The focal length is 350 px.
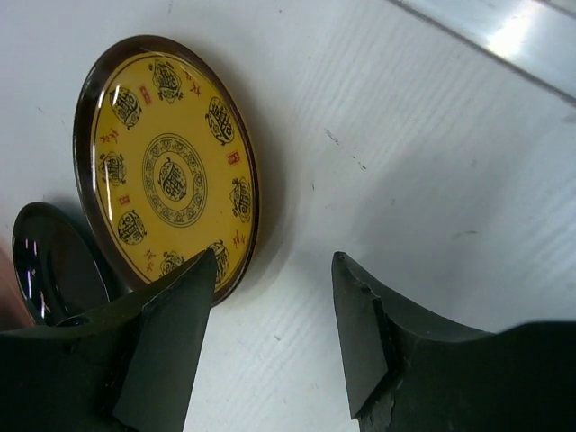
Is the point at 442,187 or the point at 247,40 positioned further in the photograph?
the point at 247,40

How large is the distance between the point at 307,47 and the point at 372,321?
11.5 centimetres

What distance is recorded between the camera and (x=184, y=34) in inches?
7.01

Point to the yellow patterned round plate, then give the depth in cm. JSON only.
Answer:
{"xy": [166, 166], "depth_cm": 20.3}

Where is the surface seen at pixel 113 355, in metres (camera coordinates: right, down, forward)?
(-0.032, 0.024, 0.063)

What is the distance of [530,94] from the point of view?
11.1cm

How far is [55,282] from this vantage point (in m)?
0.307

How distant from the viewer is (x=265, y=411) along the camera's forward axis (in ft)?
0.686

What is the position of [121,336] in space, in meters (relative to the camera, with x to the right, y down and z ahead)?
(-0.032, 0.022, 0.066)

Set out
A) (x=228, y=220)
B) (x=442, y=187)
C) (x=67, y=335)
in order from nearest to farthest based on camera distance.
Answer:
(x=67, y=335) → (x=442, y=187) → (x=228, y=220)

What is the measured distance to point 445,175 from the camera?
13.0 centimetres

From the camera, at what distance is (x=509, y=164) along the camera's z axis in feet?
0.387

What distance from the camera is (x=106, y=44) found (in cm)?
21.2

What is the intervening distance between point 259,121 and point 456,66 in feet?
0.280

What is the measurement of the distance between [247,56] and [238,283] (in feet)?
0.360

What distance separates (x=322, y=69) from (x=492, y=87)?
0.064 metres

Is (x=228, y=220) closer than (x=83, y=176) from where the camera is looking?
Yes

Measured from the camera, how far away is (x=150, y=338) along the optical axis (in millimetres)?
80
